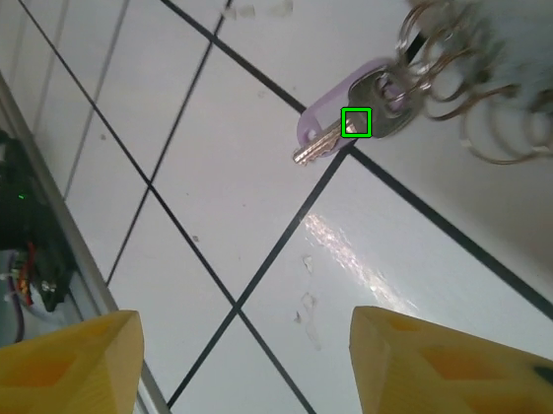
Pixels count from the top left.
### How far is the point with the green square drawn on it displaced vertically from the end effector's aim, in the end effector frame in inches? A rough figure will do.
Roughly 1 inch up.

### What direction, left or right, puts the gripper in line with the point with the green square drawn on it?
It's right for the point with the green square drawn on it.

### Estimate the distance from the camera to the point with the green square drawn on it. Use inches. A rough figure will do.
6 inches or so.

